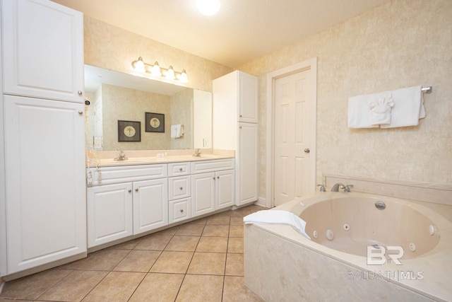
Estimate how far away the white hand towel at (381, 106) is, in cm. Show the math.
Edges: (381, 92), (381, 125)
Actual size ≈ 29.8 cm
Apparent size = 125 - 92 = 33 px
Focal length ≈ 190 px
Depth = focal length × actual size / apparent size = 190 × 29.8 / 33 = 171.6 cm
